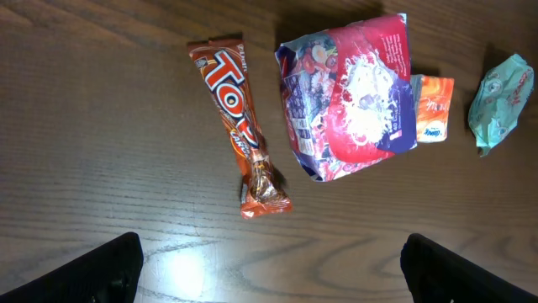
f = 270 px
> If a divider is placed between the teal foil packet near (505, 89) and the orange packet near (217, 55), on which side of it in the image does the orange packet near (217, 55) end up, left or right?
left
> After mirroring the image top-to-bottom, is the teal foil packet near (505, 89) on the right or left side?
right
